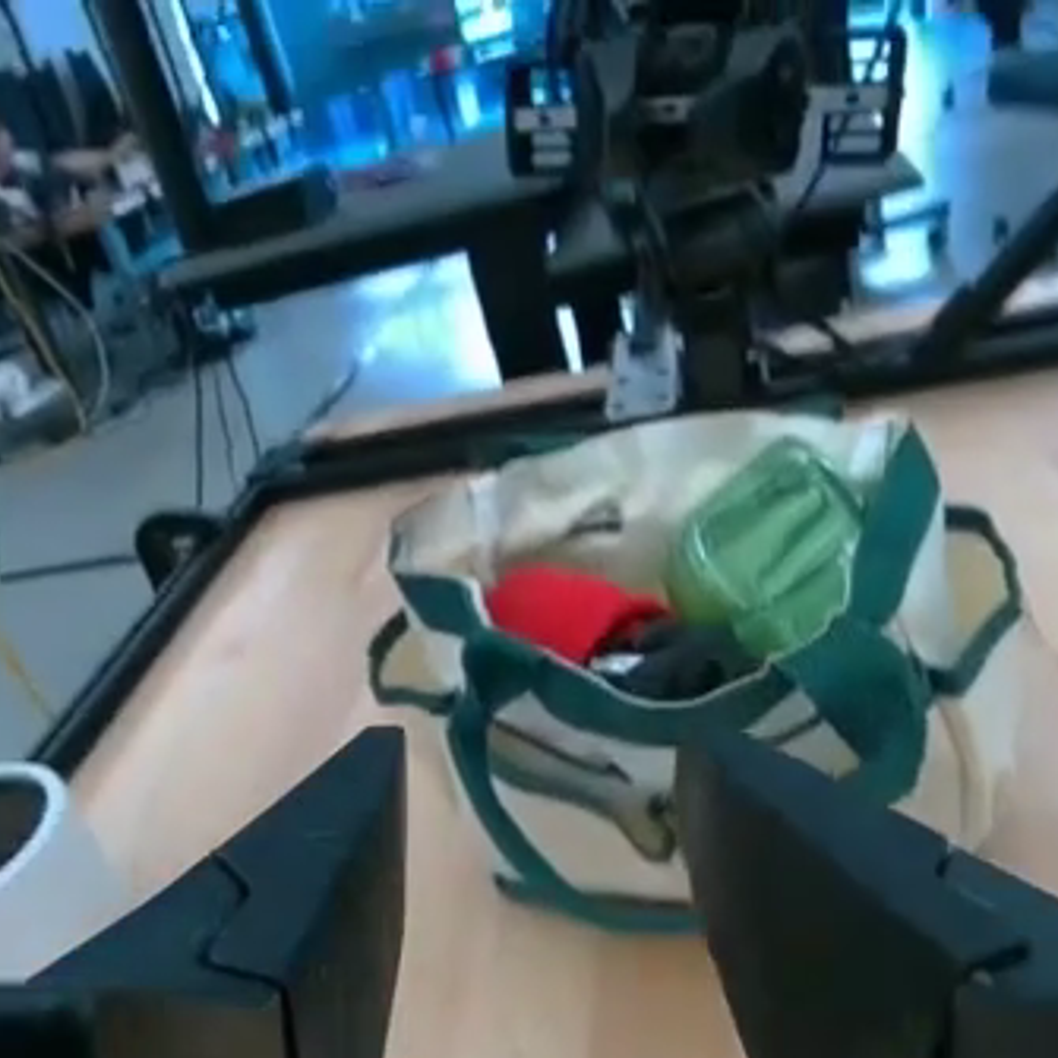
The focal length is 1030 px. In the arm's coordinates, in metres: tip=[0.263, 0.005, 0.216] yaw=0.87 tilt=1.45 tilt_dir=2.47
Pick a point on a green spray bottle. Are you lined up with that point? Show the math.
Green spray bottle: at (775, 538)
Going straight down, the gripper lands: below the image
Gap right in the image ≈ 0.074 m
Gap up in the image ≈ 0.201 m
Image right, in the arm's axes = (cos(yaw), sin(yaw)) = (cos(0.87), sin(0.87)) = (0.645, 0.764)
Image up, in the arm's axes = (-sin(yaw), cos(yaw)) = (-0.764, 0.645)
Move = gap right * image right + gap up * image up = 0.074 * (0.645, 0.764) + 0.201 * (-0.764, 0.645) = (-0.106, 0.186) m
Target = tip + move = (0.263, 0.005) + (-0.106, 0.186) = (0.157, 0.191) m
Distance to move = sqrt((-0.106)^2 + 0.186^2) = 0.214 m
Lined up (within 0.02 m)? 0.214 >= 0.02, so no
